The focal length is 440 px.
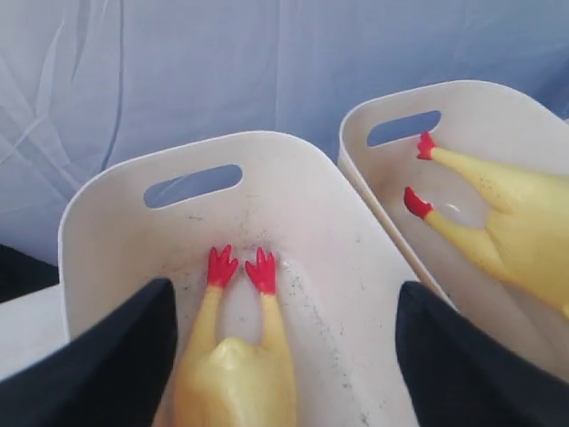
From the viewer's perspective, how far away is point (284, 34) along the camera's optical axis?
0.48 m

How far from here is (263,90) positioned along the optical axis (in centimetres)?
51.7

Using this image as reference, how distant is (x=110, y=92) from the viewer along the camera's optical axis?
0.44m

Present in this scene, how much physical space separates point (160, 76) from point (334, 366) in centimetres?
31.9

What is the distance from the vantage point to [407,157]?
0.42 metres

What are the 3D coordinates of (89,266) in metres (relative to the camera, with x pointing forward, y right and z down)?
(0.262, -0.116, 0.044)

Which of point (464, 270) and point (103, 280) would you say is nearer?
point (103, 280)

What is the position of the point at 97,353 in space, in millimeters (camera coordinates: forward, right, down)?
(80, -34, 29)

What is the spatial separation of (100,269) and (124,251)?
0.04 meters

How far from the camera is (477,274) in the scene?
423 mm

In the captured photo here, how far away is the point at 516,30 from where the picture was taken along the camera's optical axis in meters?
0.62

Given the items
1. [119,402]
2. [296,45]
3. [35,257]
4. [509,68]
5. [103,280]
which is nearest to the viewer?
[119,402]

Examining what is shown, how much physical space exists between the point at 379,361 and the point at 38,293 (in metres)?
0.29

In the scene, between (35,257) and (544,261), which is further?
(35,257)

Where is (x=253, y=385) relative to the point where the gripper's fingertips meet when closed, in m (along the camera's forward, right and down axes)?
(0.142, -0.019, 0.082)

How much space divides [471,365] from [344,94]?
1.729 feet

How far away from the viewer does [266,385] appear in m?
0.27

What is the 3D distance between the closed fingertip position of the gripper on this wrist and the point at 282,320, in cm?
26.4

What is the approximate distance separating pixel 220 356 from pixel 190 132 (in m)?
0.31

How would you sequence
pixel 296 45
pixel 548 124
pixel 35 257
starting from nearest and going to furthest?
pixel 548 124 → pixel 296 45 → pixel 35 257

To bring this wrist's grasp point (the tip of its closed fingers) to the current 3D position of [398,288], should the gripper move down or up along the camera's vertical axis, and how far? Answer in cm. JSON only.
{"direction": "down", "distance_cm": 2.4}

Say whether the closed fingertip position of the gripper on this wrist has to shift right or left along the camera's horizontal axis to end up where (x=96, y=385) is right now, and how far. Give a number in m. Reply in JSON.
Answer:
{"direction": "left", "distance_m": 0.033}

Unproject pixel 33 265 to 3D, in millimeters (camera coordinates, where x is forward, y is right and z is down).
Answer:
(663, -376, 109)

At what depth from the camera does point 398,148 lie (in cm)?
40.3

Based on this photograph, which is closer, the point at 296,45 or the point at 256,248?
the point at 256,248

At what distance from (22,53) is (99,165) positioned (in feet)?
0.50

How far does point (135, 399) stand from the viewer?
0.09 metres
